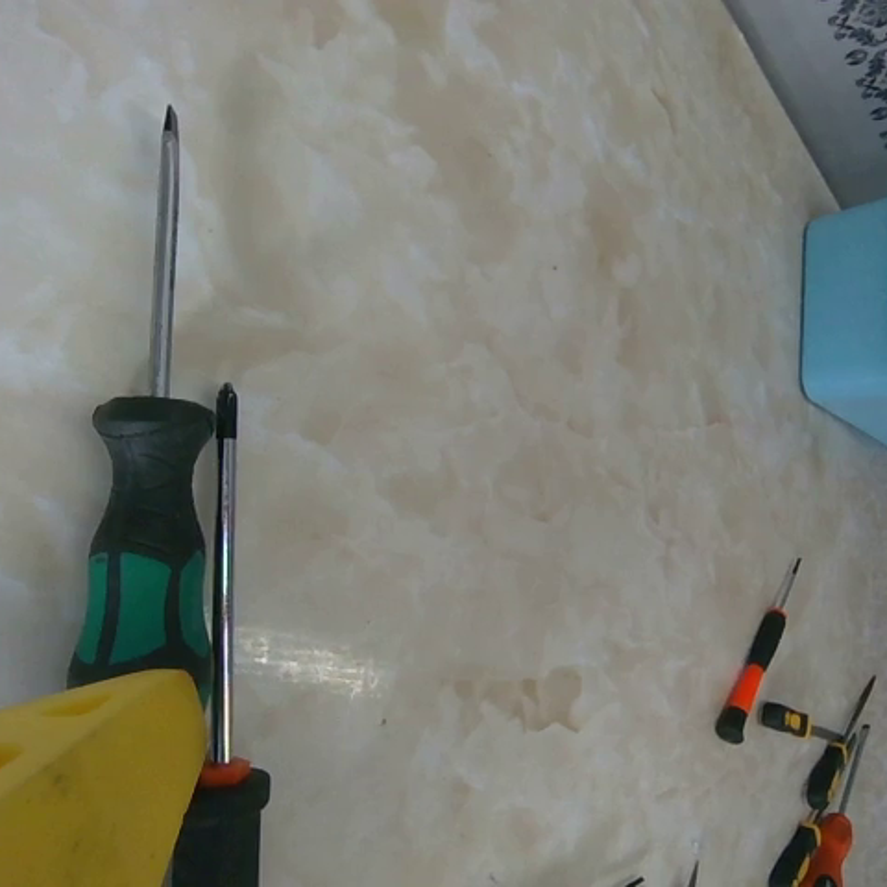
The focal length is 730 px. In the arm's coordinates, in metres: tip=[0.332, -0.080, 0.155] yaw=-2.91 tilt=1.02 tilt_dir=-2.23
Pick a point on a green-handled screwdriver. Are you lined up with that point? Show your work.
Green-handled screwdriver: pixel (146, 564)
Where the gripper would land if lowered straight down: (165, 632)
Gap right in the picture ≈ -0.005 m
Gap up in the picture ≈ 0.015 m
Picture right, in the arm's axes = (cos(yaw), sin(yaw)) = (cos(-2.91), sin(-2.91)) = (-0.973, -0.230)
Picture up, in the arm's axes = (-sin(yaw), cos(yaw)) = (0.230, -0.973)
Move = gap right · picture right + gap up · picture up = -0.005 · (-0.973, -0.230) + 0.015 · (0.230, -0.973) = (0.008, -0.013) m
New position = tip + move = (0.332, -0.080) + (0.008, -0.013) = (0.340, -0.093) m
Distance to move = √(0.008² + (-0.013)²) = 0.015 m
Lined up (within 0.02 m)? 0.015 < 0.02, so yes
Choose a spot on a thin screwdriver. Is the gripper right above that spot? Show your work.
Thin screwdriver: pixel (738, 710)
Where the gripper would land if lowered straight down: (165, 632)
Gap right in the picture ≈ 0.327 m
Gap up in the picture ≈ -0.078 m
Picture right, in the arm's axes = (cos(yaw), sin(yaw)) = (cos(-2.91), sin(-2.91)) = (-0.973, -0.230)
Picture up, in the arm's axes = (-sin(yaw), cos(yaw)) = (0.230, -0.973)
Move = gap right · picture right + gap up · picture up = 0.327 · (-0.973, -0.230) + (-0.078) · (0.230, -0.973) = (-0.336, 0.001) m
New position = tip + move = (0.332, -0.080) + (-0.336, 0.001) = (-0.004, -0.079) m
Distance to move = √((-0.336)² + 0.001²) = 0.336 m
Lined up (within 0.02 m)? 0.336 ≥ 0.02, so no
